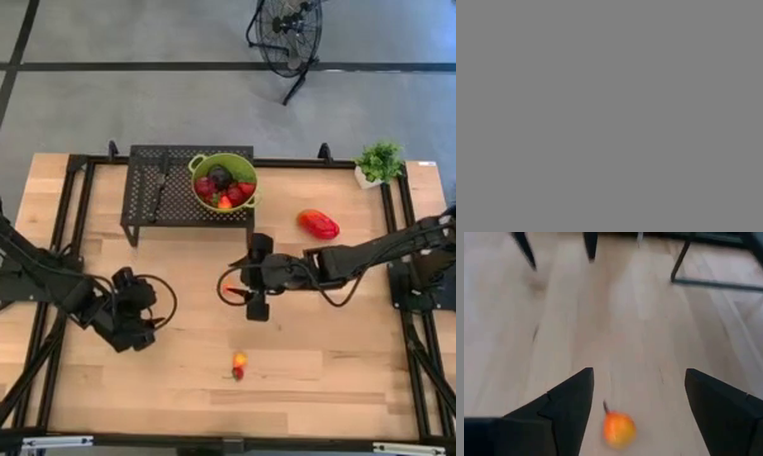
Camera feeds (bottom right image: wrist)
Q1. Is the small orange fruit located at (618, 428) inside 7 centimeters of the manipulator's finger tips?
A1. Nope.

